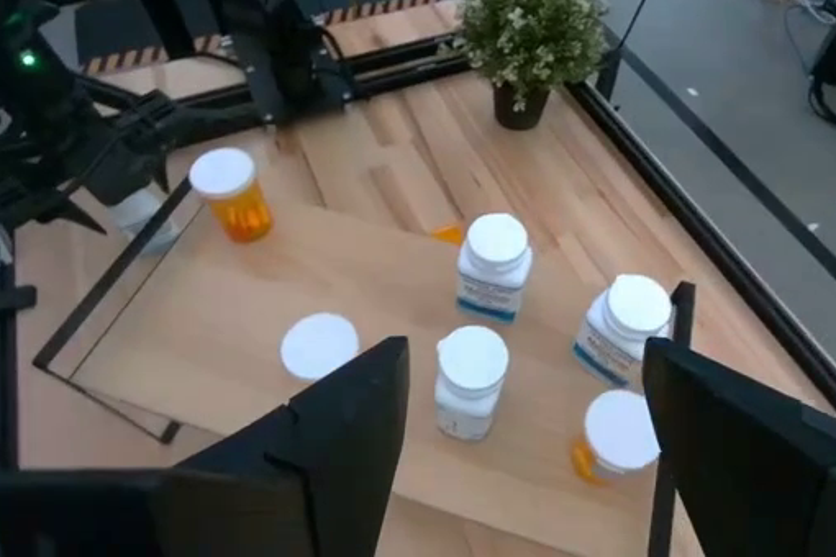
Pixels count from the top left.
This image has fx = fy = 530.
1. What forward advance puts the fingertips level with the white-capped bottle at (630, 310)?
0.197 metres.
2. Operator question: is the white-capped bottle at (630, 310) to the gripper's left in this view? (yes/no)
No.
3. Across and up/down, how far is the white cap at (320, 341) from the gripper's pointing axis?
Left 0.108 metres and down 0.099 metres.
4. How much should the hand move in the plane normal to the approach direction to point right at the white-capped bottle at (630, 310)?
Right 0.079 metres and down 0.084 metres.
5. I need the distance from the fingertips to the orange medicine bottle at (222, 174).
0.353 metres.
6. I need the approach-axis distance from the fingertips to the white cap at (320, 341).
0.185 metres.
